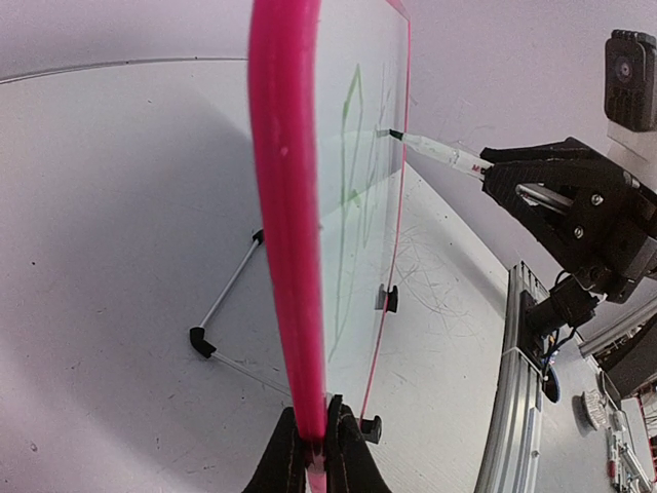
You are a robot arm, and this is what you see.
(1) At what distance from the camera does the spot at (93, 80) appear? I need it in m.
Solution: 0.358 meters, roughly.
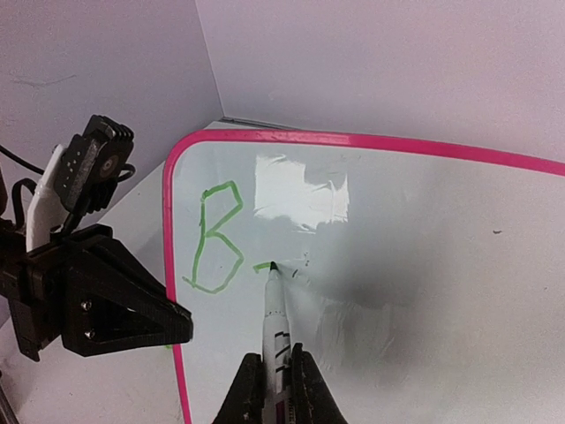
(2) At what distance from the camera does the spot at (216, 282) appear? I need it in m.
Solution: 0.161 meters, roughly.
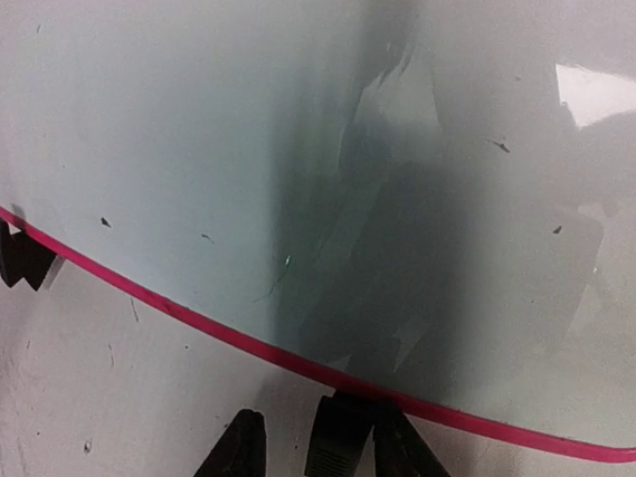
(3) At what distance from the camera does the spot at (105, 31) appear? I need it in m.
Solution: 0.078 meters, roughly.
